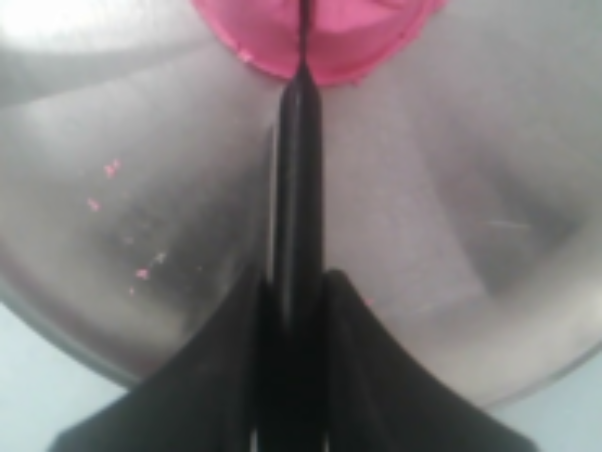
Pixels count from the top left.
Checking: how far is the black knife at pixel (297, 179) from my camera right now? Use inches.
About 4.5 inches.

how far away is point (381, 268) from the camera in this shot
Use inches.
About 5.5 inches.

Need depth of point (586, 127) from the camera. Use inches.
About 5.8 inches.

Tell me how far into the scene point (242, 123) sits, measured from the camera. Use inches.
About 5.3 inches.

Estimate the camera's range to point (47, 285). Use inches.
About 4.7 inches.

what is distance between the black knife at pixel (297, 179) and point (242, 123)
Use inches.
About 1.3 inches.

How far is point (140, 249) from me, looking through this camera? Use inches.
About 5.1 inches.

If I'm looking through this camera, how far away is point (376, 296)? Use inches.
About 5.4 inches.

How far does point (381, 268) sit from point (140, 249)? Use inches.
About 2.7 inches.

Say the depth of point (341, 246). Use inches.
About 5.4 inches.

